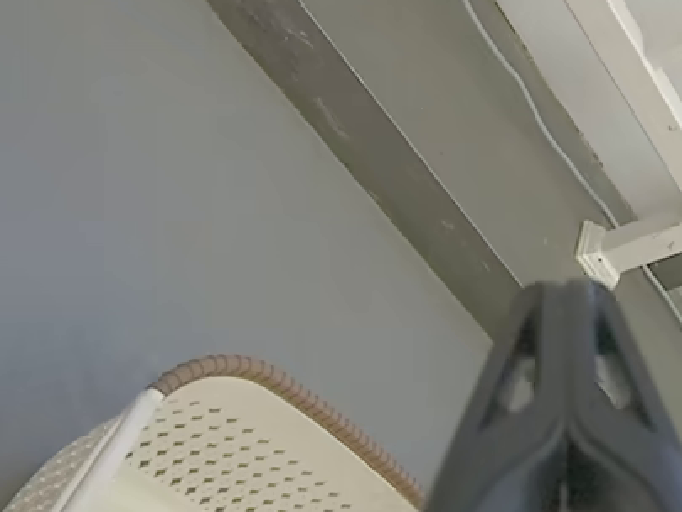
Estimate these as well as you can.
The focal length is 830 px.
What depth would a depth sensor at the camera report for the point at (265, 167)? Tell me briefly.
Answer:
About 730 mm.
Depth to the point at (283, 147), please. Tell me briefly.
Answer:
Somewhere near 751 mm.
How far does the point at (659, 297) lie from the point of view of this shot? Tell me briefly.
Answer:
Somewhere near 1053 mm.
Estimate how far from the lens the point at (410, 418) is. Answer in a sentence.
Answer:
I'd estimate 752 mm.
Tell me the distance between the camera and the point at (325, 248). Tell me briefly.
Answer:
About 747 mm from the camera.
